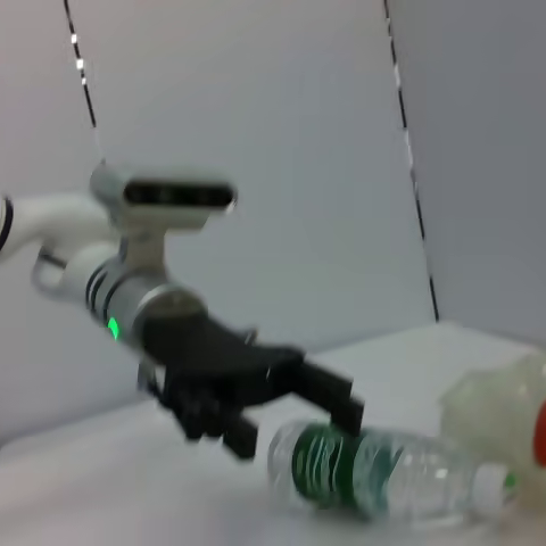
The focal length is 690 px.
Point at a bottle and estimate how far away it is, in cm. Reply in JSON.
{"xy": [408, 477], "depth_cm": 45.7}
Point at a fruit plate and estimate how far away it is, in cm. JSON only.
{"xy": [491, 408], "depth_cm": 56.3}
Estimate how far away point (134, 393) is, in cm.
91.1
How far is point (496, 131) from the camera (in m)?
0.787
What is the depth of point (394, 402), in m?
0.718
